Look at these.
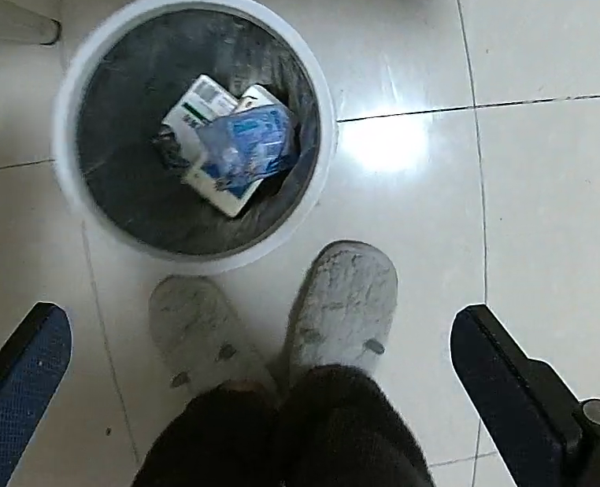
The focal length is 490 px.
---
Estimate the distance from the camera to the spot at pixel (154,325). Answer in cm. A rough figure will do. 65 cm
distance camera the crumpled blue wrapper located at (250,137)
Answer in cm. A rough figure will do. 47 cm
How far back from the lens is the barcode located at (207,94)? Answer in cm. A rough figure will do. 48 cm
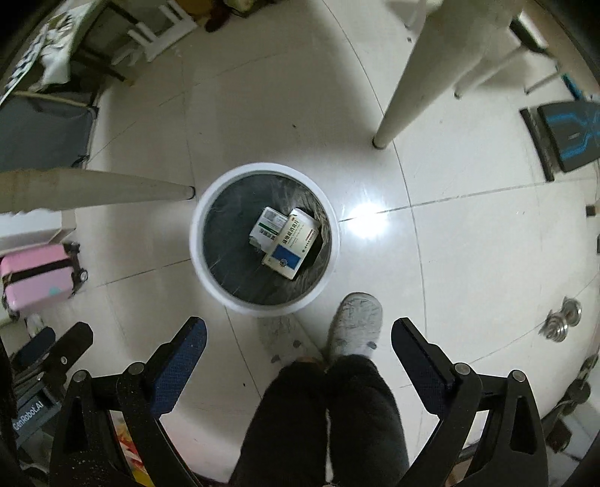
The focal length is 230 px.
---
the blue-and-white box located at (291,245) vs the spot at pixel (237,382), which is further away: the spot at pixel (237,382)
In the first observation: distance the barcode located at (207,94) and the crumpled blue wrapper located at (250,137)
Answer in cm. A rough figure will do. 7 cm
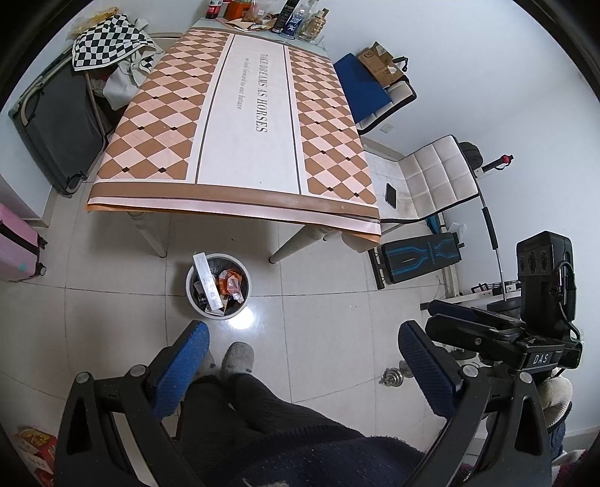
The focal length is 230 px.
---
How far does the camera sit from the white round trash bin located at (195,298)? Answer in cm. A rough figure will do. 77 cm
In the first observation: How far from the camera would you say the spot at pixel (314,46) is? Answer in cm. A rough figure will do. 58 cm
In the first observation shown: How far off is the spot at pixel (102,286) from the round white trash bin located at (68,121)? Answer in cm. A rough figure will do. 34 cm
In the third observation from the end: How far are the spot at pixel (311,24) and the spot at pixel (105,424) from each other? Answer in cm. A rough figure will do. 69 cm
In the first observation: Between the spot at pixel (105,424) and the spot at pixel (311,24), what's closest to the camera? the spot at pixel (311,24)
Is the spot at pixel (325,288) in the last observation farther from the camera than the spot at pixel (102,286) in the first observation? yes
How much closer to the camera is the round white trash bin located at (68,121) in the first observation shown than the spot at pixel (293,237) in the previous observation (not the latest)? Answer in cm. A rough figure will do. 6 cm
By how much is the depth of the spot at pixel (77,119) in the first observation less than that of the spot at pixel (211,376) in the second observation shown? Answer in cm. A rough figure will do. 30 cm
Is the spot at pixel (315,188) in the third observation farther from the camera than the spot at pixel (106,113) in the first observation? yes
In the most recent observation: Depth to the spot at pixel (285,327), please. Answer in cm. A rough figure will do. 110 cm
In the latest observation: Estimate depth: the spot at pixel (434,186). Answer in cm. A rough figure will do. 111 cm
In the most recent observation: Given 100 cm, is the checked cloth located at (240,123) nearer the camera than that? yes
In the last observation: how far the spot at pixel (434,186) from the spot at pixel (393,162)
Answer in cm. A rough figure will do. 31 cm
